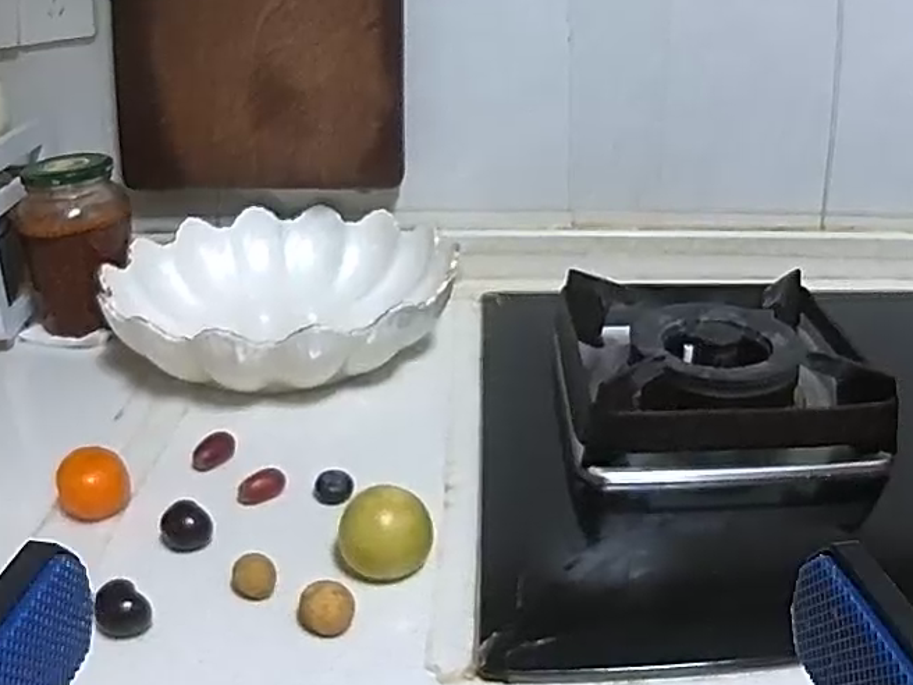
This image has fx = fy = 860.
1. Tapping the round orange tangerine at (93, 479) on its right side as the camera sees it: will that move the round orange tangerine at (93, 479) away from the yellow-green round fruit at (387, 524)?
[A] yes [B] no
A
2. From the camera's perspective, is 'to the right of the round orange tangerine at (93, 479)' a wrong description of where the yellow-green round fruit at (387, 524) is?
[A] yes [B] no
B
